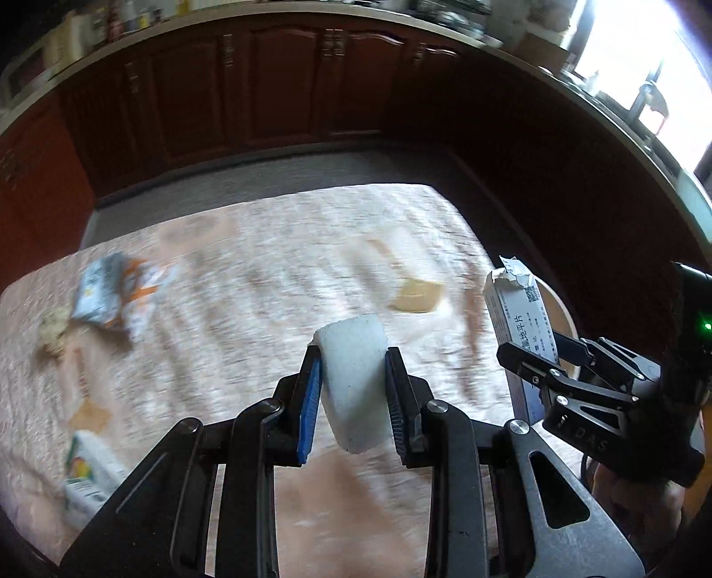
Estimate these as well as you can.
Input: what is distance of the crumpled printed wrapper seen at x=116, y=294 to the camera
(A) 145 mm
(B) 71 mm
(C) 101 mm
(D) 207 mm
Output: (D)
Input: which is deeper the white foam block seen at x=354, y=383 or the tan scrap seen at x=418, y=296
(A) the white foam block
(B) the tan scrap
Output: (B)
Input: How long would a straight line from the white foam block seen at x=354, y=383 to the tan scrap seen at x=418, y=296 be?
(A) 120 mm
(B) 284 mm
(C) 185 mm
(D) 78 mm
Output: (C)
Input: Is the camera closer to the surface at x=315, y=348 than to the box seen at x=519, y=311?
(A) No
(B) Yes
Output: (B)
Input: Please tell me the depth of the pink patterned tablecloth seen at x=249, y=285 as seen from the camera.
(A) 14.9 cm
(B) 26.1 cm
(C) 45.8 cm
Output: (B)
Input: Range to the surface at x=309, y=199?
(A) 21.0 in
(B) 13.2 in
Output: (B)
